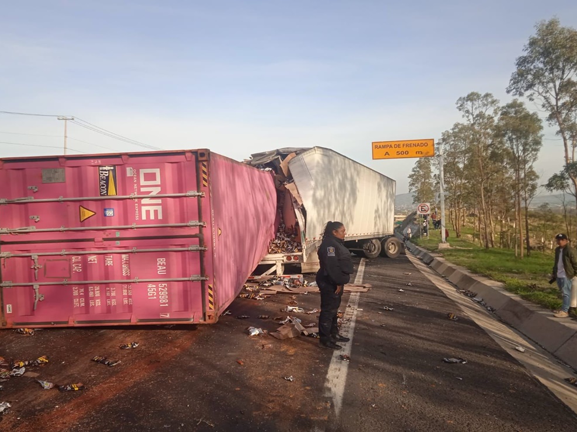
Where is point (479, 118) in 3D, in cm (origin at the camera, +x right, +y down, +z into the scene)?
(1248, -638, 2822)

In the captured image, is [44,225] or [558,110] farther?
[558,110]

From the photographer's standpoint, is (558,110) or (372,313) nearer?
(372,313)

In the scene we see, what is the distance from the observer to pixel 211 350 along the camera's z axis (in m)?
5.69

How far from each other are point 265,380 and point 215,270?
2093 millimetres

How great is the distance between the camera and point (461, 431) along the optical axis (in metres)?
3.58

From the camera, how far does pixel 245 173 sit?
27.9 ft

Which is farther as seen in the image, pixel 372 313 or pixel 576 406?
pixel 372 313

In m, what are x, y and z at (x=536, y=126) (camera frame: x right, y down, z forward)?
(11.33, -4.07, 19.66)

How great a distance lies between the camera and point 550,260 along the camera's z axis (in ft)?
54.8

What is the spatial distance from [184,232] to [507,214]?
89.6 ft

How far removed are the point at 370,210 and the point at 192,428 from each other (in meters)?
14.0

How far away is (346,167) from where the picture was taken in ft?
45.1

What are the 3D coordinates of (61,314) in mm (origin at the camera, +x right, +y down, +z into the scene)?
(-3323, 1451, 6264)

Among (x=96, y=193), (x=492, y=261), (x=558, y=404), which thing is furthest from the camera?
(x=492, y=261)

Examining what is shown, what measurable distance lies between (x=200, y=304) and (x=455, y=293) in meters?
7.36

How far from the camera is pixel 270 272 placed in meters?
11.4

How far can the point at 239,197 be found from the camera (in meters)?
7.88

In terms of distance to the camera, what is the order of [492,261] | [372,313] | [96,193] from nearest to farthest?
[96,193]
[372,313]
[492,261]

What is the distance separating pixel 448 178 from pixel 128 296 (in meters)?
32.8

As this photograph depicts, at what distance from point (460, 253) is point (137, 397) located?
709 inches

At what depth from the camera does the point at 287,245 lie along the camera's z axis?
37.9 feet

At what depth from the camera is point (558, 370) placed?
17.9 feet
